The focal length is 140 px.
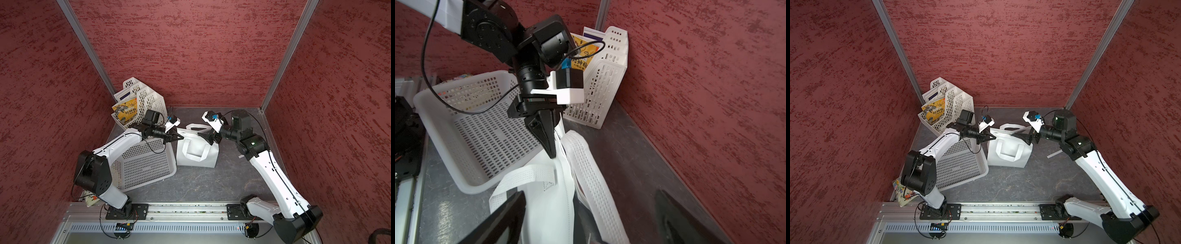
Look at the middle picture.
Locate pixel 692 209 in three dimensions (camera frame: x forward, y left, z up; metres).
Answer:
(0.488, -0.335, -0.266)

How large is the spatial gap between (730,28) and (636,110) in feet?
1.296

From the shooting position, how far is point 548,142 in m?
0.250

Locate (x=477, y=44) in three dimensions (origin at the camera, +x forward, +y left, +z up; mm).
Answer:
(215, 173, 112)

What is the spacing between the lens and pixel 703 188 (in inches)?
20.30

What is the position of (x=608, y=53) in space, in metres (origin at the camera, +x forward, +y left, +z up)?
(0.467, -0.059, 0.209)

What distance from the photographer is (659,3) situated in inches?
19.37

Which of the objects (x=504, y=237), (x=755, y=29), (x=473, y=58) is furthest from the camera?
(x=473, y=58)

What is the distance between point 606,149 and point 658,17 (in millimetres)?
480

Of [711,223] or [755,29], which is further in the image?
[711,223]

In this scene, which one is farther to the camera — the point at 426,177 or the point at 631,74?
the point at 631,74

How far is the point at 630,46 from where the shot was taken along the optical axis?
63.8 cm

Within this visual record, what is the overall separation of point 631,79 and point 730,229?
1.955 ft

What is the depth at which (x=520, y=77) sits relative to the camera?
0.254 meters

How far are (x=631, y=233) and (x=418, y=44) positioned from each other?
0.890 meters

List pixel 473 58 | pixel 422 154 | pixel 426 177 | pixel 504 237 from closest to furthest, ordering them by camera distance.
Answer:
1. pixel 504 237
2. pixel 426 177
3. pixel 422 154
4. pixel 473 58

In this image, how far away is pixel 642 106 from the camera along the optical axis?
0.658m

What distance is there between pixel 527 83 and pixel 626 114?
0.538 m

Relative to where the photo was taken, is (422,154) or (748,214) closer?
(422,154)

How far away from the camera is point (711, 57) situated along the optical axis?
41.0 centimetres

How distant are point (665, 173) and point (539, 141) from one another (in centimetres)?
49.0

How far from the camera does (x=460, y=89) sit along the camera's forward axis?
1.480ft

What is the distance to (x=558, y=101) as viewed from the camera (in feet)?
0.672
